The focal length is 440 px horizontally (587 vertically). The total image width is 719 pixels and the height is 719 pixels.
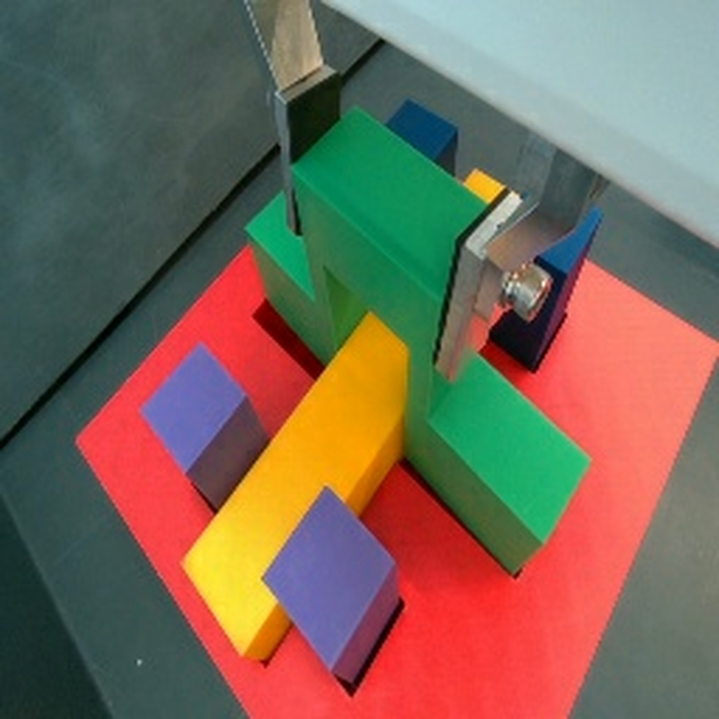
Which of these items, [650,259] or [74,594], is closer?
[74,594]

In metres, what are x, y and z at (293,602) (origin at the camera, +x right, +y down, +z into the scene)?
(-0.017, 0.054, 0.132)

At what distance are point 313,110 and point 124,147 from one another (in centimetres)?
23.9

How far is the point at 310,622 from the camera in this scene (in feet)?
0.424

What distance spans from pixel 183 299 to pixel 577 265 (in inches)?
10.37

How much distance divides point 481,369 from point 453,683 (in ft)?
0.297

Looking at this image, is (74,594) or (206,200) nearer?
(74,594)

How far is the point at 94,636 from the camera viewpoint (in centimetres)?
23.9

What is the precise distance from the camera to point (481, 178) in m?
0.227

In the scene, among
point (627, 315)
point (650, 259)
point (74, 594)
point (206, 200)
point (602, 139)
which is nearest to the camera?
point (602, 139)

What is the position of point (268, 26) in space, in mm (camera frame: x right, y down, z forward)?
(-24, -74, 128)

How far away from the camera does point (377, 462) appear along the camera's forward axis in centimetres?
18.1

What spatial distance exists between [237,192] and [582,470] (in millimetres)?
307

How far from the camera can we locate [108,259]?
12.41 inches

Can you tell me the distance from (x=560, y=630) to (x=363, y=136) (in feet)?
0.511

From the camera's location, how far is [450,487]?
0.186 metres

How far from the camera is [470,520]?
0.628ft

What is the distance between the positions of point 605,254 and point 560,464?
191mm

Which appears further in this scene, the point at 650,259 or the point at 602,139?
the point at 650,259

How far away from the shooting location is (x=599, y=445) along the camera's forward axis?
19.4 cm

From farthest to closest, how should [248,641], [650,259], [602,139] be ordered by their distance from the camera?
[650,259], [248,641], [602,139]

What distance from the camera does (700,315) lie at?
27.1 centimetres

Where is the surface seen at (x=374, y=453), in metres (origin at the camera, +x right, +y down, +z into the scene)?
(0.009, 0.027, 0.175)
